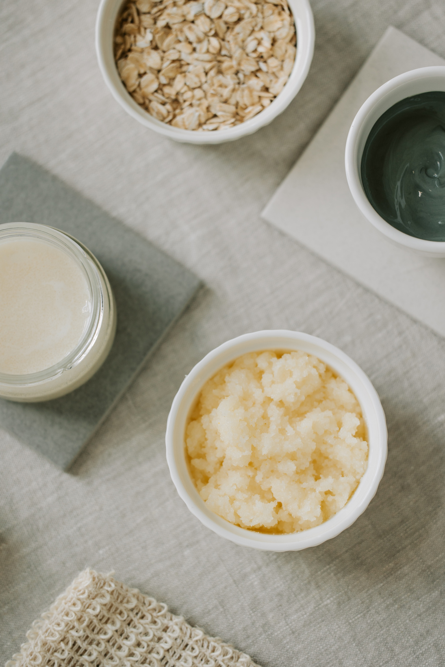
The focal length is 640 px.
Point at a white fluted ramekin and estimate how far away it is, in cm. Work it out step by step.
Position in the image: (344, 372)
Endpoints: (171, 408), (383, 466)
Apparent span = √((383 - 171)² + (466 - 408)²) = 220 px
Physical span ≈ 8.9 cm
Depth = focal length × physical span / apparent span = 640 × 8.9 / 220 = 25.9 cm
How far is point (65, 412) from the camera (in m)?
0.303
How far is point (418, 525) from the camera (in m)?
0.302
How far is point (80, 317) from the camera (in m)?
0.269
